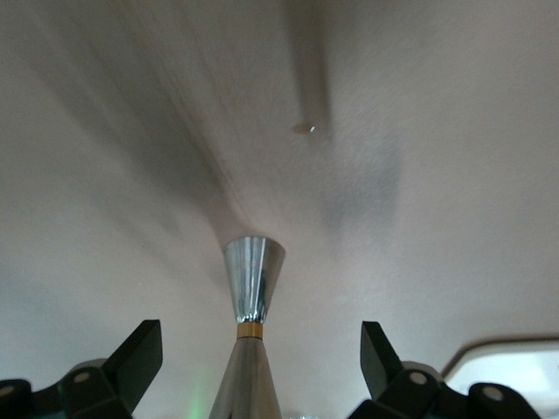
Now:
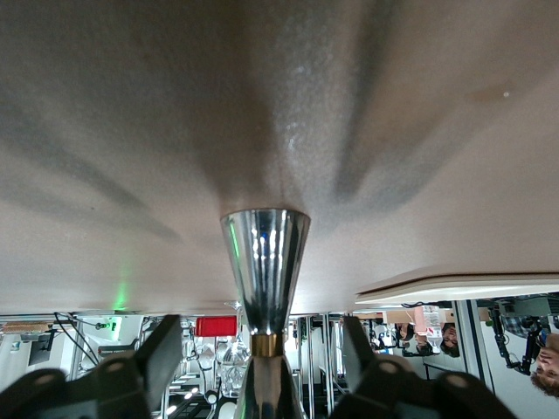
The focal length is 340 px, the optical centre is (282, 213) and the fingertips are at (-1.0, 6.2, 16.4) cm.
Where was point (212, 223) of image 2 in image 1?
[220, 259]
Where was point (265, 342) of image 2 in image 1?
[246, 327]
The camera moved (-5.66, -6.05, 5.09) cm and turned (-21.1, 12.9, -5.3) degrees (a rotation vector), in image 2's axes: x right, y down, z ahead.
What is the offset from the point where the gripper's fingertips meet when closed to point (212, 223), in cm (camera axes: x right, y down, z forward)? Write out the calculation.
In image 1: (220, 259)
Lens distortion: small
With the camera's turn undone = (220, 259) rotated by (21.1, -12.9, 5.3) degrees = (134, 120)
Disparity in y = 120 − 223 = -103 px
Pixels from centre = 120 − 213 = -93 px
Depth = (focal length × move down − pixels from centre × move ahead) / disparity = (340 × (-6.05) − (-93) × 5.09) / (-103) = (-2057 − (-473.37)) / (-103) = -1583.63 / (-103) = 15.4 cm
Right of the camera = (x − centre x) × depth / focal length = (212 − 282) × 15.4 / 340 = -3.2 cm
Down from the camera = (y − centre y) × depth / focal length = (223 − 213) × 15.4 / 340 = 0.5 cm
Offset = (right, down, depth) − fingertips = (-3.2, 0.5, 15.4) − (-1.0, 6.2, 16.4) = (-2.2, -5.7, -1.0) cm
Between the fingers? no
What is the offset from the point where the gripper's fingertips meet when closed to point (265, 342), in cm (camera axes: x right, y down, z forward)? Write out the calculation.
In image 1: (246, 327)
Lens distortion: small
With the camera's turn undone = (246, 327) rotated by (21.1, -12.9, 5.3) degrees = (164, 192)
Disparity in y = 192 − 342 = -150 px
Pixels from centre = 192 − 213 = -21 px
Depth = (focal length × move down − pixels from centre × move ahead) / disparity = (340 × (-6.05) − (-21) × 5.09) / (-150) = (-2057 − (-106.89)) / (-150) = -1950.11 / (-150) = 13.0 cm
Right of the camera = (x − centre x) × depth / focal length = (265 − 282) × 13.0 / 340 = -0.7 cm
Down from the camera = (y − centre y) × depth / focal length = (342 − 213) × 13.0 / 340 = 4.9 cm
Offset = (right, down, depth) − fingertips = (-0.7, 4.9, 13.0) − (-1.0, 6.2, 16.4) = (0.3, -1.3, -3.4) cm
Between the fingers? maybe
